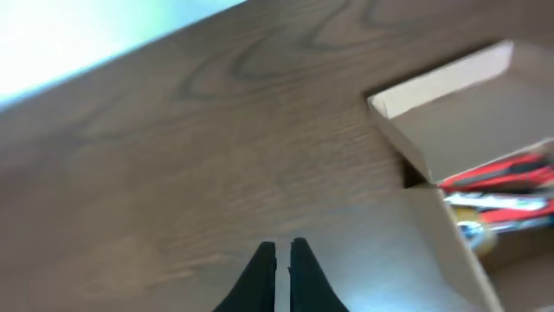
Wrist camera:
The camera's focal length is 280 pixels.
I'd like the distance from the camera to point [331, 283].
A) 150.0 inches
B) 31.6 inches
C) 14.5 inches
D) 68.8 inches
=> C)
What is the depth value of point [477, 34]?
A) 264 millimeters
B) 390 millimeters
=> B)
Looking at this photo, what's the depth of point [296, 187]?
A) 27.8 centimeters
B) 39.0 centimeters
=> B)
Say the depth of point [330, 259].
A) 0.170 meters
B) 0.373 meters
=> B)
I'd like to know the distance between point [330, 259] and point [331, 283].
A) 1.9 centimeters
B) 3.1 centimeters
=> B)
